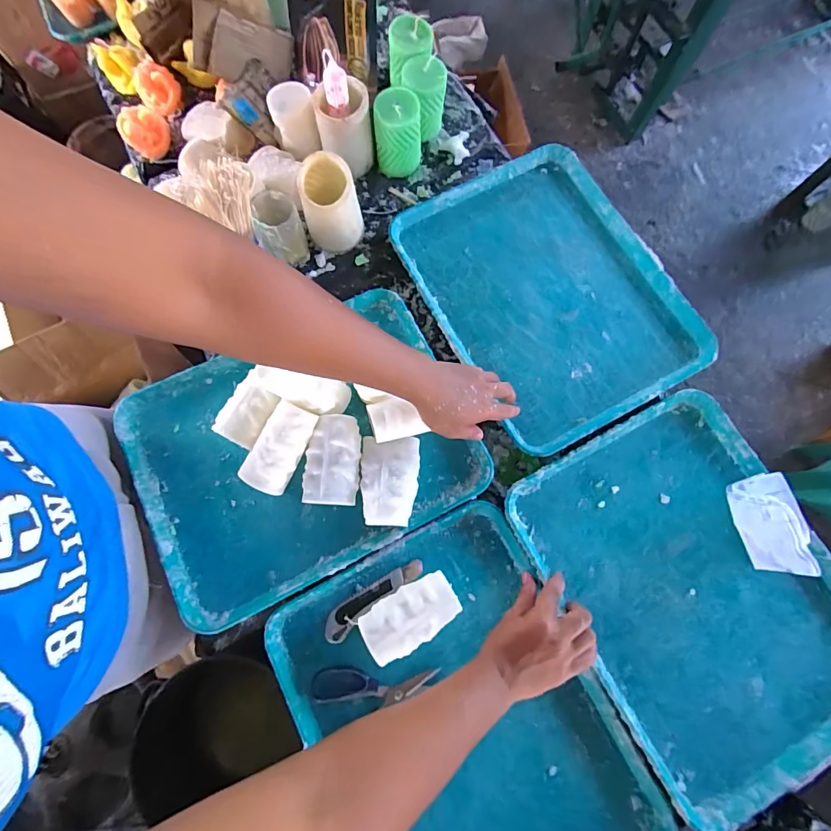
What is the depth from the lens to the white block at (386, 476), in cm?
57.7
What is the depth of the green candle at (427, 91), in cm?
69.5
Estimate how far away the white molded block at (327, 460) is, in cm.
58.7
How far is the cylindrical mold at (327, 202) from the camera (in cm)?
64.5
